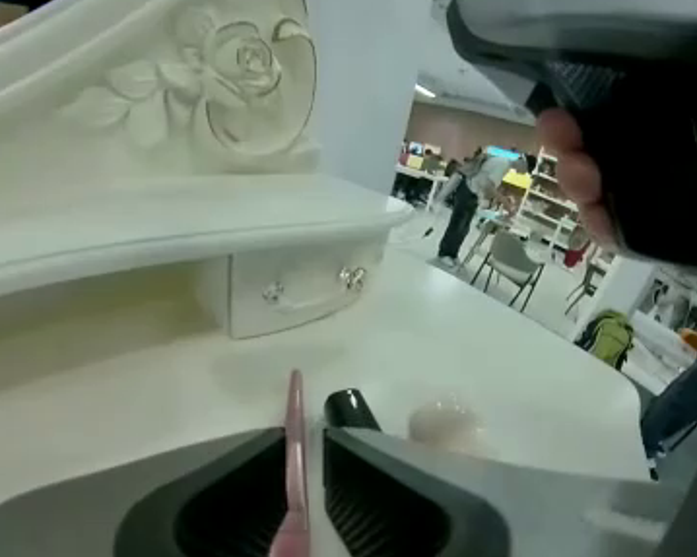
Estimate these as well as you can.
(1) Depth of the spot at column 367, row 214 from the viewer? Reply in plain English.
Solution: 20.5 cm, roughly.
(2) Say how much deeper the spot at column 369, row 196 sits than the spot at column 249, row 354. Reply in plain English.
Solution: by 8.6 cm
(3) whether the spot at column 37, row 325 is farther from the viewer than the spot at column 103, row 441
(Y/N)
Solution: Y
(4) If you measured from the camera, would the spot at column 307, row 431 or the spot at column 237, row 313 be closer? Reply in plain English.
Solution: The spot at column 307, row 431 is in front.
(5) What is the direct line distance between the spot at column 37, row 325 and the spot at column 103, row 441? Reply in plain English.
Solution: 11.4 cm or so.
